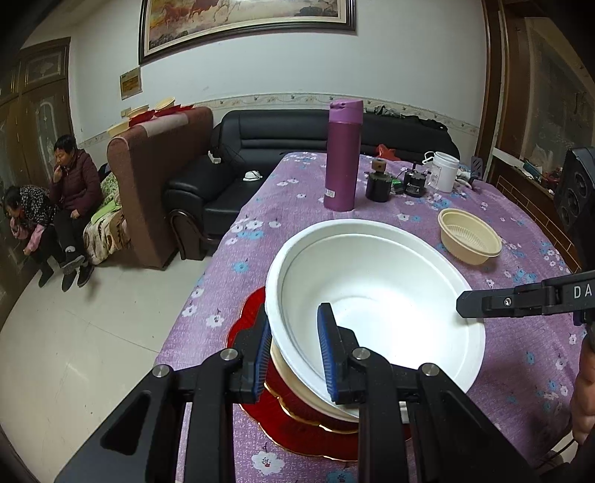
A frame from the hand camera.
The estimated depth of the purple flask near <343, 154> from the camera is 38.3 centimetres.
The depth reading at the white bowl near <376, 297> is 17.3 centimetres.
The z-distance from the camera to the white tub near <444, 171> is 53.0 centimetres.
